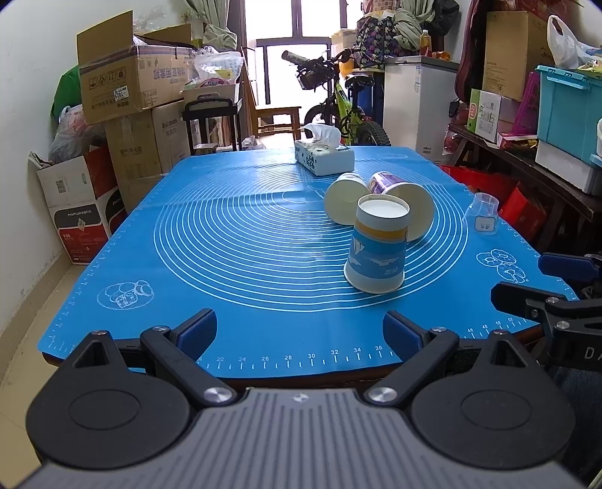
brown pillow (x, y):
Brown pillow not found
the tissue box or pixel (279, 120) farther away:
Pixel (279, 120)
blue mat pixel:
(233, 240)
viewer distance to pixel (336, 254):
13 in
est. distance pixel (203, 38) to pixel (234, 60):
39 in
